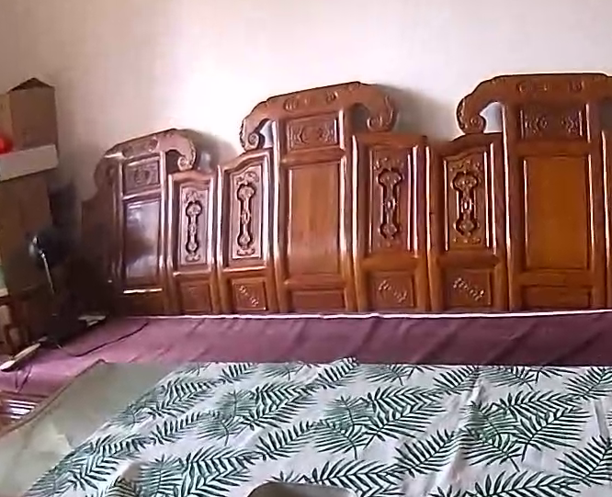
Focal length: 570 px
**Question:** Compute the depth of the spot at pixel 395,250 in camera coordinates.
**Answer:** 1.601 meters.

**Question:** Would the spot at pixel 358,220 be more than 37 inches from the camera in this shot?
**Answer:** Yes.

